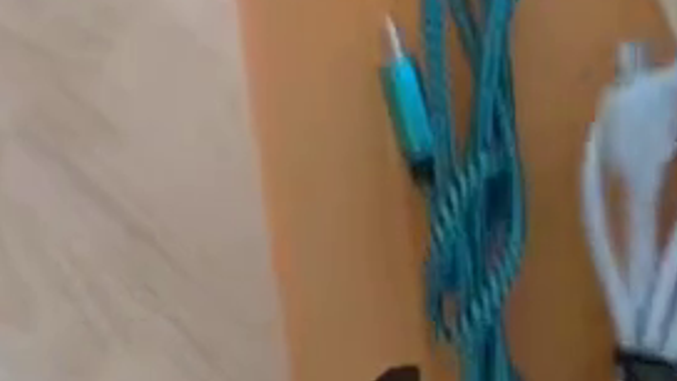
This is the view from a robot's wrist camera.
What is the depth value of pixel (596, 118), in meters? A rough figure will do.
The camera is separated from pixel (596, 118) by 0.15 m.
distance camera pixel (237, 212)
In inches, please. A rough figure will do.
Measured from the camera, pixel (237, 212) is 7 in away.
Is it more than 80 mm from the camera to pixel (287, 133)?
Yes
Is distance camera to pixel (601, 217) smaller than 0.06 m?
No
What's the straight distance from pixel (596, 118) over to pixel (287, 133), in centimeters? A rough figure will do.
A straight line from pixel (596, 118) to pixel (287, 133) would be 6 cm long.
